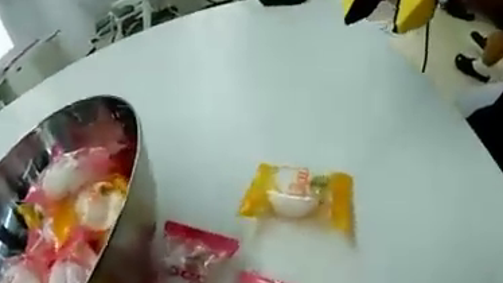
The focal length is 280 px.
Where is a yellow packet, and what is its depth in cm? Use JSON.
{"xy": [292, 193], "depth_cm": 17.4}
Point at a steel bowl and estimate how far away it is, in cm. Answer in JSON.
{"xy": [121, 274], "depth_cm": 10.6}
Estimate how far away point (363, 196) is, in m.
0.187
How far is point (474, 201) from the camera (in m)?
0.164
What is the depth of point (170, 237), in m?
0.175
